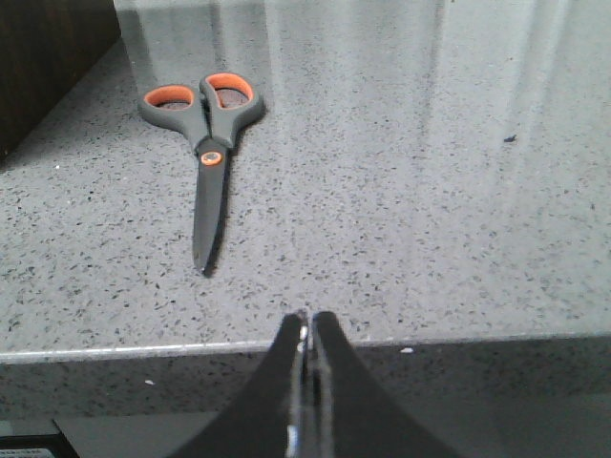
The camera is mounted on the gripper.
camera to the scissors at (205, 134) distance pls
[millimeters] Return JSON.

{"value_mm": 270}

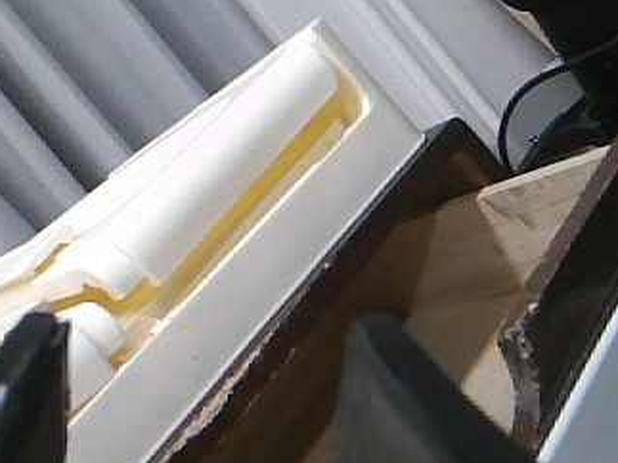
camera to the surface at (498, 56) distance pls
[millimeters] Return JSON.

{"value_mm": 1261}

